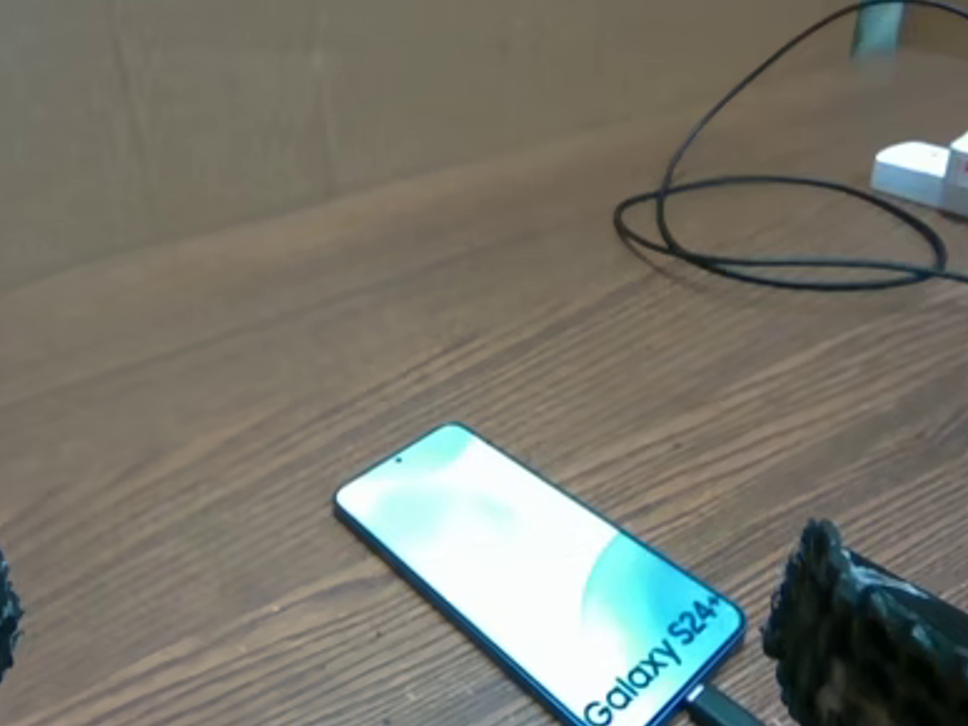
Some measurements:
[request] My hand camera: how far up or down to the phone at pixel (609, 629) from my aim?
[reply] Nudge it 155 millimeters down.
[request] From the fingertips, how far forward (along the gripper axis) is the phone at pixel (609, 629)?
[reply] Looks like 129 millimeters.
[request] left/right distance from the fingertips to the phone at pixel (609, 629)
[reply] Roughly 70 millimeters right.
